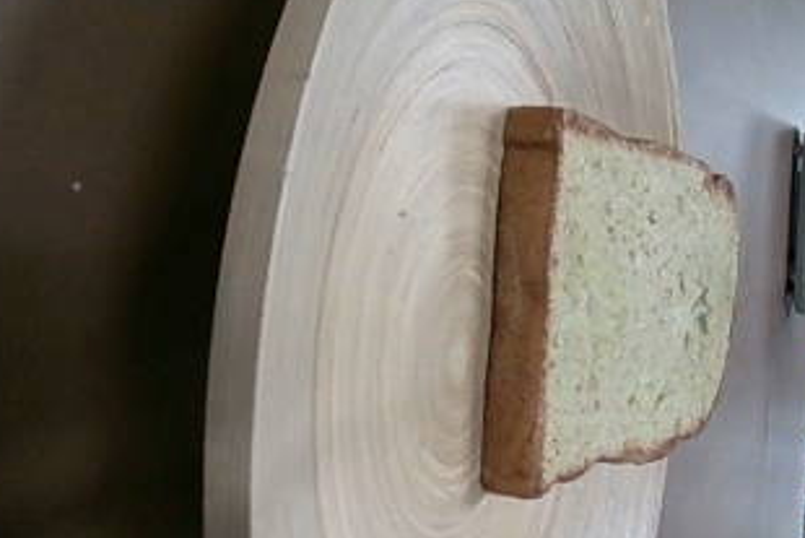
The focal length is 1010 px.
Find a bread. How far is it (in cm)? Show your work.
Position in the image: (614, 310)
Edge pixels: (602, 464), (623, 137)
Apparent span = √((623 − 602)² + (464 − 137)²) = 328 px
Real span ≈ 10.6 cm
Depth = focal length × real span / apparent span = 1010 × 10.6 / 328 = 32.6 cm
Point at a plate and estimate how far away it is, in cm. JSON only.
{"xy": [367, 531], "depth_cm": 23.7}
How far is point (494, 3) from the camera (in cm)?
27.3
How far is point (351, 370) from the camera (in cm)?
22.6
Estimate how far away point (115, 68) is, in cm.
17.2
